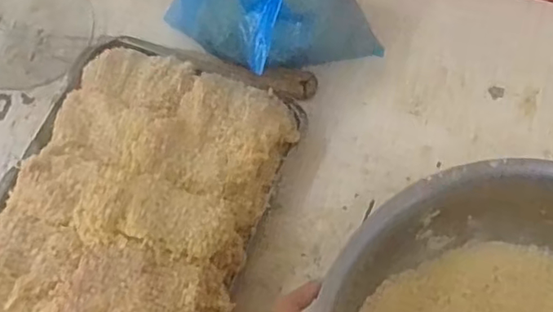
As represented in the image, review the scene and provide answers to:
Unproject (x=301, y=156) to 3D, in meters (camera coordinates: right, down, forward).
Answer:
(0.031, -0.002, 0.681)

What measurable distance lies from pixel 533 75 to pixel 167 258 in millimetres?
481

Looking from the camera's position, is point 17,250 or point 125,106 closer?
point 17,250

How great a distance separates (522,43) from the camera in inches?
28.34

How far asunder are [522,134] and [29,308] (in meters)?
0.55

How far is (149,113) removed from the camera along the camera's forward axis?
635 mm

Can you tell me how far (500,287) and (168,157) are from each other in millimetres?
358

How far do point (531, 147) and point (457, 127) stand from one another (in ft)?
0.28

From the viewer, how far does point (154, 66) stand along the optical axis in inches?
25.68

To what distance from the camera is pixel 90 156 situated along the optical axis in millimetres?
624

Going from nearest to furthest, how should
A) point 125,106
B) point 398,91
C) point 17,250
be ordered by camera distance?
point 17,250
point 125,106
point 398,91

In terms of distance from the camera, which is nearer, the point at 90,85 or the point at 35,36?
the point at 90,85

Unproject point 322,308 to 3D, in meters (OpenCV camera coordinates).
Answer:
(0.040, 0.122, 0.499)

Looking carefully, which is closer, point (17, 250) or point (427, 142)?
point (17, 250)

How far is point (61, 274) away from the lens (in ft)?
1.83

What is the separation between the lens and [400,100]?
2.325ft

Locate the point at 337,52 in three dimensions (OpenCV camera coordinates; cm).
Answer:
(7.5, -12.5, 68.7)

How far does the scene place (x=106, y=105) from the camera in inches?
25.46

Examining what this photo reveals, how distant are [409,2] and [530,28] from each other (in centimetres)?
15.8

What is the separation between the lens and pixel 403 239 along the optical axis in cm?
56.5

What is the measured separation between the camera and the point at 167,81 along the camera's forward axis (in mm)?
644

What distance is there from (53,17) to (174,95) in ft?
0.89

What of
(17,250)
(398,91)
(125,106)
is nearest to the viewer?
(17,250)
